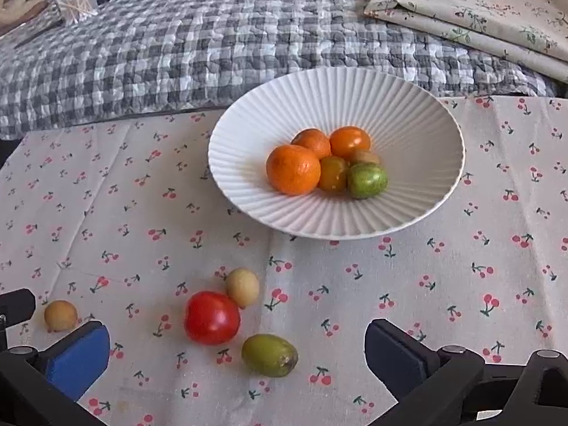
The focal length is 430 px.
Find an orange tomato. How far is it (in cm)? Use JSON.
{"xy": [293, 170], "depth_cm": 32.5}
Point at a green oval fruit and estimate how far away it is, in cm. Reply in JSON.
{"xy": [271, 356], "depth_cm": 25.9}
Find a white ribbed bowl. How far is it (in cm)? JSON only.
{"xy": [416, 135], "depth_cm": 35.4}
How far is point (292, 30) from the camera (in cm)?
46.3
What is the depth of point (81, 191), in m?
0.443
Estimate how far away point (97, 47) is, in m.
0.529
